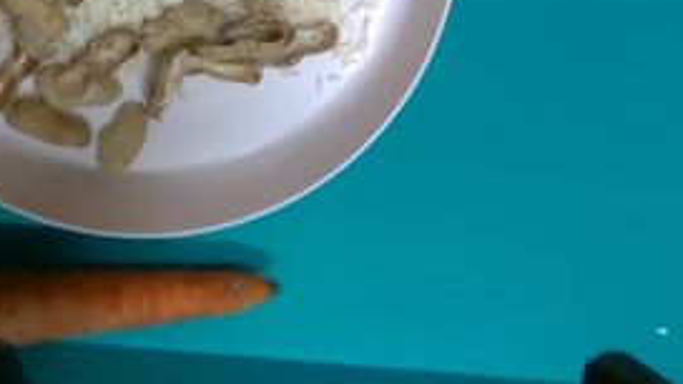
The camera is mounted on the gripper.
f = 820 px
the point at column 661, row 48 z distance from camera	30 centimeters.
the point at column 583, row 111 camera depth	30 centimeters.
distance camera to the point at column 84, row 69	24 centimeters.
camera range to the point at column 463, row 169	30 centimeters.
lens-to-point at column 76, row 239 distance	28 centimeters.
